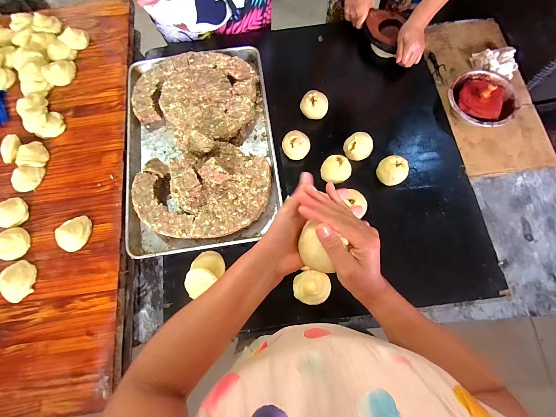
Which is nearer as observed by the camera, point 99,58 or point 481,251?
point 481,251

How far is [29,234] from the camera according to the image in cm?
64.0

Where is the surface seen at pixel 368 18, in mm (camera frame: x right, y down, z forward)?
(279, -588, 751)

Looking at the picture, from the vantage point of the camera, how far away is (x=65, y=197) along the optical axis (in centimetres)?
66.1

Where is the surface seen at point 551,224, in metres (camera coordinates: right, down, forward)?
(0.729, 0.043, 0.646)

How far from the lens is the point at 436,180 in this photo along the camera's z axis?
0.661 m

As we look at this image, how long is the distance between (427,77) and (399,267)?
59.0 cm

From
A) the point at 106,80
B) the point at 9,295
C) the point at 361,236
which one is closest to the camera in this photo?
the point at 361,236

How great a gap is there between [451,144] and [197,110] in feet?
2.390

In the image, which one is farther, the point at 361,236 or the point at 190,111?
the point at 190,111

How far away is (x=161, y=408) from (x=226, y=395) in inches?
2.89

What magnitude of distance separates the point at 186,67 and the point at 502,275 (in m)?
1.021

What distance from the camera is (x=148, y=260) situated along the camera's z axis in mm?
657

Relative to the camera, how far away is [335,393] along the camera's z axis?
0.758 ft

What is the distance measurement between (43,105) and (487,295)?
1.287 metres

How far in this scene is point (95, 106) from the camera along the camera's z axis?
0.727 m

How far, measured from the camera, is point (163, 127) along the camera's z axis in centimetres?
74.1

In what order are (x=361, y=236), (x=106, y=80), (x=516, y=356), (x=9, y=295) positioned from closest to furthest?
(x=361, y=236) < (x=9, y=295) < (x=106, y=80) < (x=516, y=356)

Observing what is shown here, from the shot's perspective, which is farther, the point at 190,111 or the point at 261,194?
the point at 190,111

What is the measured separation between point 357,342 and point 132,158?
712 millimetres

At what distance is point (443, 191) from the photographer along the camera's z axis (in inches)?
25.73

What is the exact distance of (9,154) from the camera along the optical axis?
0.674m

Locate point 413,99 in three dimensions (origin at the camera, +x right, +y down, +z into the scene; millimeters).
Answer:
(412, -334, 739)
